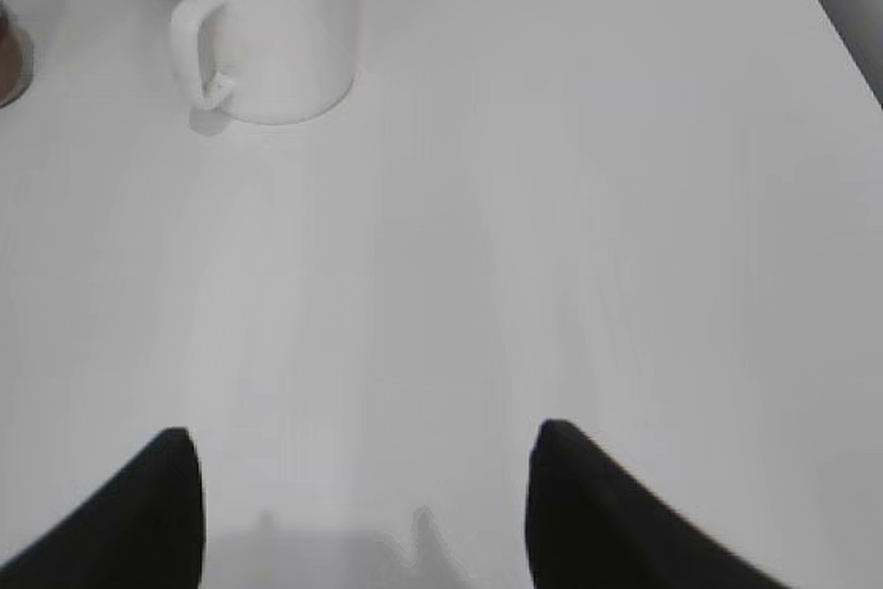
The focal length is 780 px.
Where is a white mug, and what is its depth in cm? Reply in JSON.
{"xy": [272, 43], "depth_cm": 36.2}
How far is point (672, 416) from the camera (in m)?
0.308
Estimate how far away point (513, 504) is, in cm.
28.6
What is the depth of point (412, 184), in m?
0.377
